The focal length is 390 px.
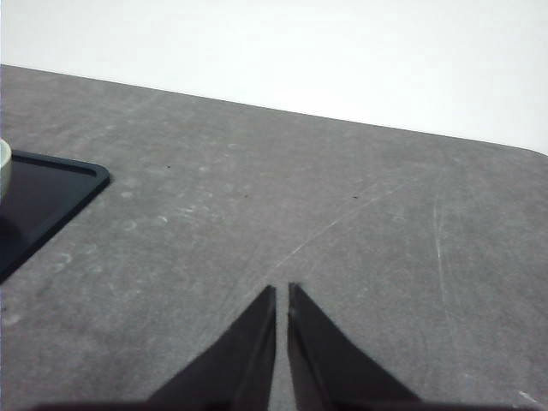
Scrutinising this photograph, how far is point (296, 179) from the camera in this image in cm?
48.4

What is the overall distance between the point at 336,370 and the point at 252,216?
32.5 centimetres

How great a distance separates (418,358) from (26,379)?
0.25 metres

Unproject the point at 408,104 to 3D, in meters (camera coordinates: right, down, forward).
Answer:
(0.222, -0.177, 0.683)

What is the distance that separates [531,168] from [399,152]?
223mm

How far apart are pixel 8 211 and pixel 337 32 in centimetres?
53.0

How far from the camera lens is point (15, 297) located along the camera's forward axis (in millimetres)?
268

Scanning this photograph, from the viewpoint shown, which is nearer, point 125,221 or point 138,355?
point 138,355

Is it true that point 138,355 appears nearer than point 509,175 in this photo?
Yes

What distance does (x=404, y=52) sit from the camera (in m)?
0.64

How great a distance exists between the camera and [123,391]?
22.3 centimetres

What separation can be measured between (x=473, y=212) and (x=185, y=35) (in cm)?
52.9

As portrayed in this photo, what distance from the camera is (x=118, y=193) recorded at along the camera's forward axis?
39.9cm

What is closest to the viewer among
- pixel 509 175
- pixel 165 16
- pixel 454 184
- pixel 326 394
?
pixel 326 394

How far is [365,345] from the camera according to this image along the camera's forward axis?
0.28 m

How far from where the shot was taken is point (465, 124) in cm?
69.2

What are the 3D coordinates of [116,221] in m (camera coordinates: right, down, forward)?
(-0.152, 0.016, 0.358)

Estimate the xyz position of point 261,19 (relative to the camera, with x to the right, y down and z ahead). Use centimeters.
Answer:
(-3.2, -30.3, 63.7)

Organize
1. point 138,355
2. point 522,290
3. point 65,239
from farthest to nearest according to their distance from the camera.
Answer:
point 522,290
point 65,239
point 138,355

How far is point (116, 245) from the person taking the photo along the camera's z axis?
329 mm

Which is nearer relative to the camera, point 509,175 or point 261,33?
point 509,175

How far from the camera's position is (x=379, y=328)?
0.29m

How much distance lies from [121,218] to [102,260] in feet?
0.20
